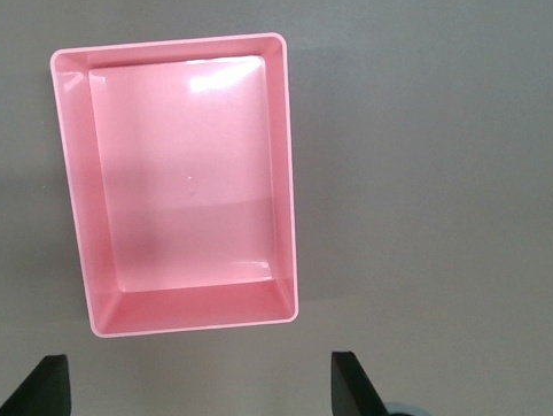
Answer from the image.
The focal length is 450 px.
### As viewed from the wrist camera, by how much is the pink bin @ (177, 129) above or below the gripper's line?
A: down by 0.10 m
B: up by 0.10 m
B

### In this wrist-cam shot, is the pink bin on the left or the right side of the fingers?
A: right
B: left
B

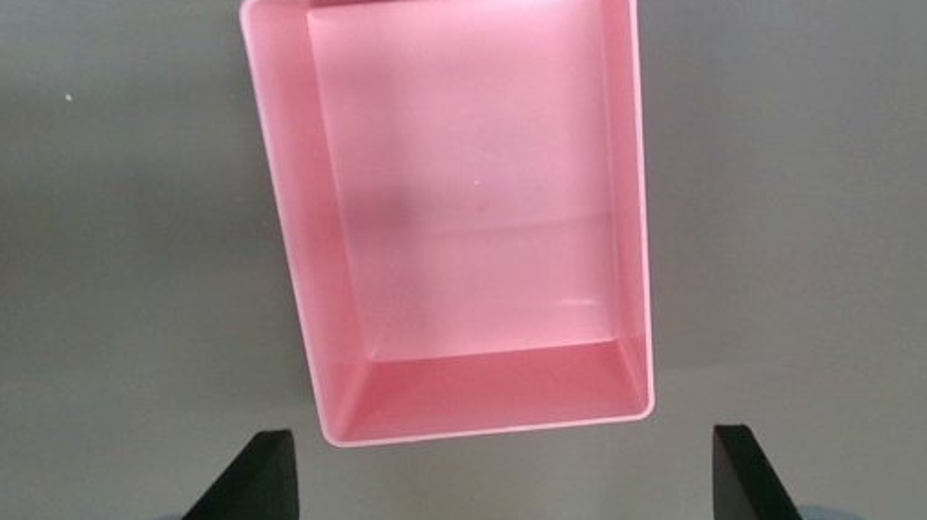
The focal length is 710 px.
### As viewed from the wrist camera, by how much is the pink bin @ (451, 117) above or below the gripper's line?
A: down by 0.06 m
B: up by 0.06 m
B

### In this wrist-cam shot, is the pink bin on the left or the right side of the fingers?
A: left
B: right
A

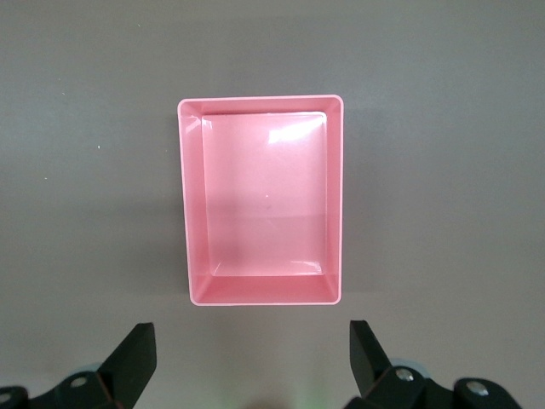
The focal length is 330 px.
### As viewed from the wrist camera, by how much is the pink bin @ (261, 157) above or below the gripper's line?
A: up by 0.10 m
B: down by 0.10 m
A

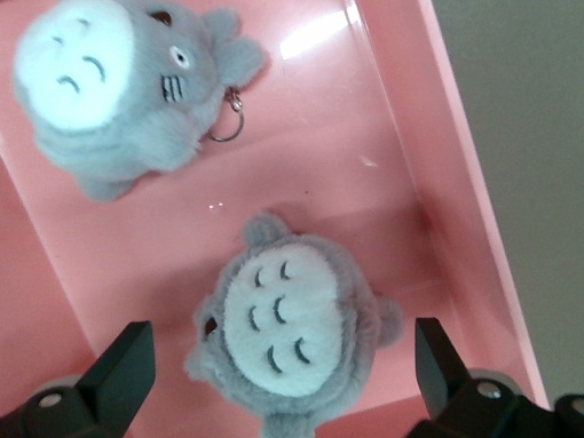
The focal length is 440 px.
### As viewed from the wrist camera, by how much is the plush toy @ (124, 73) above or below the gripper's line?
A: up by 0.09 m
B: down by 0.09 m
A

